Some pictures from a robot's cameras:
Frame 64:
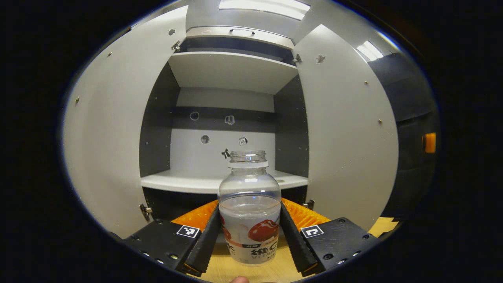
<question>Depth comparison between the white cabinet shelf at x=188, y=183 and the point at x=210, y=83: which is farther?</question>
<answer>the point at x=210, y=83</answer>
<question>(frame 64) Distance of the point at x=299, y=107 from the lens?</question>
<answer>about 386 millimetres</answer>
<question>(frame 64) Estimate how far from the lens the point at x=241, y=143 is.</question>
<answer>about 535 millimetres</answer>
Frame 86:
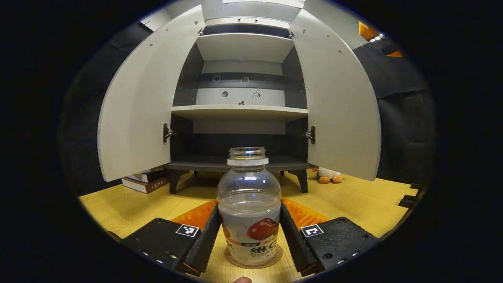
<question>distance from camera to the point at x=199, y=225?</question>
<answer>about 77 millimetres</answer>
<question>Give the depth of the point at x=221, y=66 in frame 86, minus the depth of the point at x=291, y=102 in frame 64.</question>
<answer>135 millimetres</answer>
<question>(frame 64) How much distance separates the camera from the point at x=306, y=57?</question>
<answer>about 302 millimetres</answer>
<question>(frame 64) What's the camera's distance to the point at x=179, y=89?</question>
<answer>about 463 millimetres</answer>
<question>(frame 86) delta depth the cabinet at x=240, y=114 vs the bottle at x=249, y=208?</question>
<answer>about 322 millimetres</answer>
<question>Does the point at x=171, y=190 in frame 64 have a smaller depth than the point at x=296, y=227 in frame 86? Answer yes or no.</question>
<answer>no</answer>
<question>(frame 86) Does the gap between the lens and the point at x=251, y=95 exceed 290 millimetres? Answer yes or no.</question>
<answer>yes</answer>
